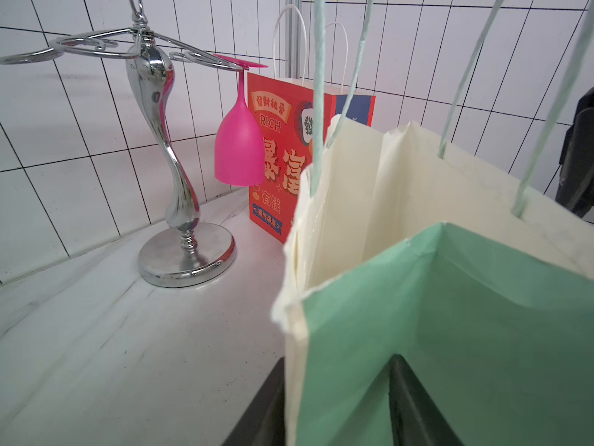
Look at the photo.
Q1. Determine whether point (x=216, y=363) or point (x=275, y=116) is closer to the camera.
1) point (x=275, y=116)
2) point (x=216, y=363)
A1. 2

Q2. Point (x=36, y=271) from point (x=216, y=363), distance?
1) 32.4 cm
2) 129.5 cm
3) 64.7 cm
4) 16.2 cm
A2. 1

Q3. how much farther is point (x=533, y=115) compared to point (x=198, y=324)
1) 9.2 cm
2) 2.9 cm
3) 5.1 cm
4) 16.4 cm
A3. 1

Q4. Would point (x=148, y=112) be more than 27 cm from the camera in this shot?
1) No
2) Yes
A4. 2

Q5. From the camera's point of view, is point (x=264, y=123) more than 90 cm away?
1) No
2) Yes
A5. 1

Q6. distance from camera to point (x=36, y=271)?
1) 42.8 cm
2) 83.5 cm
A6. 1

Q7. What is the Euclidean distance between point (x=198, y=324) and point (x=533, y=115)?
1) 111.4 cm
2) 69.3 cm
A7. 2

